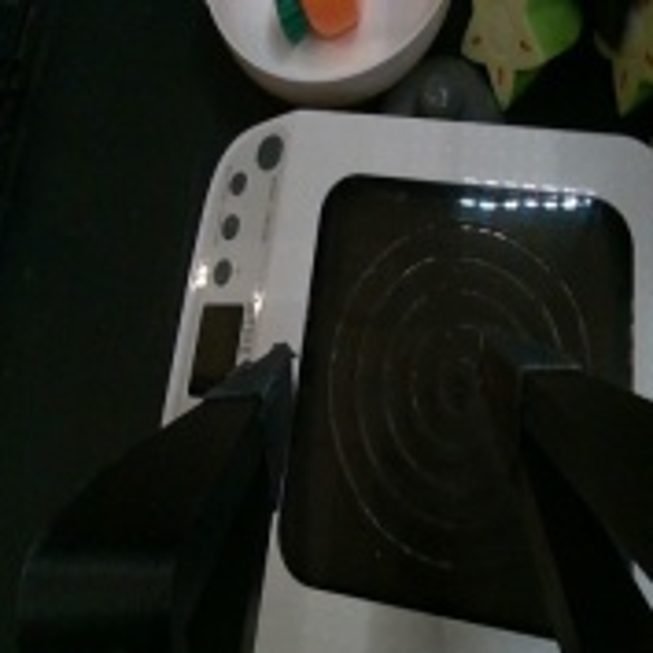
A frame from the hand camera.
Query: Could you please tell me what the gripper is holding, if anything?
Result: Nothing between its jaws
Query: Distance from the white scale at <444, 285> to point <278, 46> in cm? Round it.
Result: 12
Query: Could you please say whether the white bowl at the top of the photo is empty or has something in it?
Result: The white bowl has something orange and green in it.
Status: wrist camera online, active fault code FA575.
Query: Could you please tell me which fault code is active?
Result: The active fault code is FA575.
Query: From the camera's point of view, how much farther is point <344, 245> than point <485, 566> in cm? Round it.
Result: 4
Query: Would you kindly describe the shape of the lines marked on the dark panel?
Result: The lines form concentric, ring-like curves.
